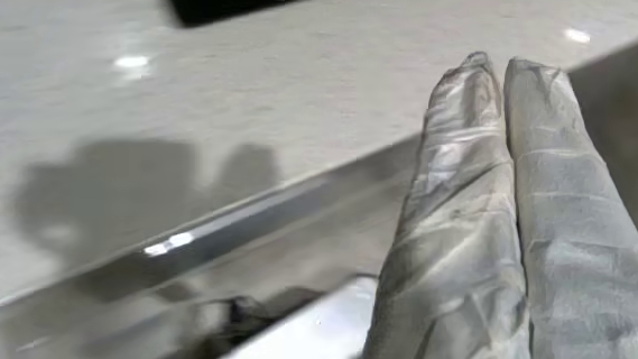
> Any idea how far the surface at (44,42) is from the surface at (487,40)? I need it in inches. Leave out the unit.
10.2
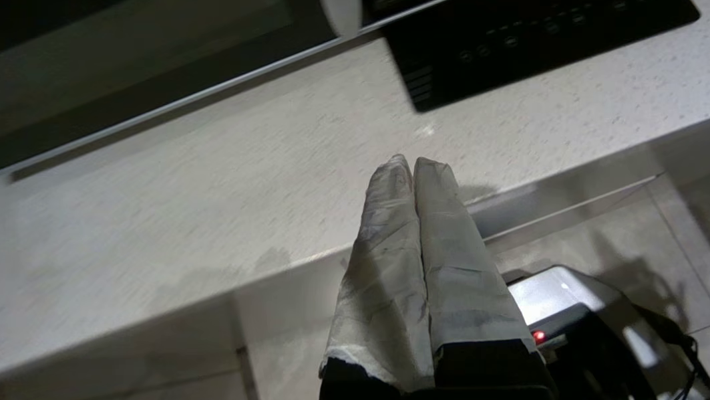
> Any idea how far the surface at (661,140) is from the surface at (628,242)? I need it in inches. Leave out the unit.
33.7
